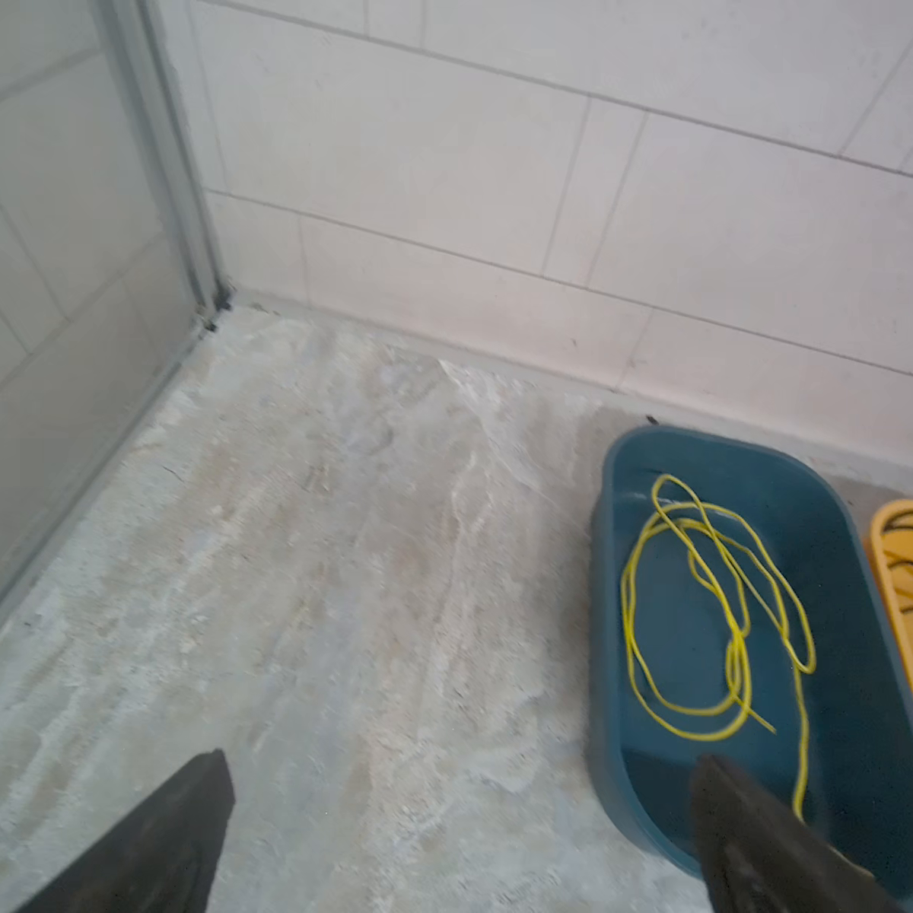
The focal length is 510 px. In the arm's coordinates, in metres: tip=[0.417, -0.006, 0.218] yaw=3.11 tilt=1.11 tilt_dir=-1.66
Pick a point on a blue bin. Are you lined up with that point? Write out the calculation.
Blue bin: at (875, 803)
Going straight down, the gripper lands at: (400, 856)
Gap right in the picture: about 0.245 m
Gap up in the picture: about 0.019 m
Picture right, in the arm's axes = (cos(yaw), sin(yaw)) = (cos(3.11), sin(3.11)) = (-1.000, 0.032)
Picture up, in the arm's axes = (-sin(yaw), cos(yaw)) = (-0.032, -1.000)
Move = gap right * picture right + gap up * picture up = 0.245 * (-1.000, 0.032) + 0.019 * (-0.032, -1.000) = (-0.246, -0.011) m
Goal = tip + move = (0.417, -0.006) + (-0.246, -0.011) = (0.171, -0.017) m
Length of the move = sqrt((-0.246)^2 + (-0.011)^2) = 0.246 m
Lined up (within 0.02 m)? 0.246 >= 0.02, so no
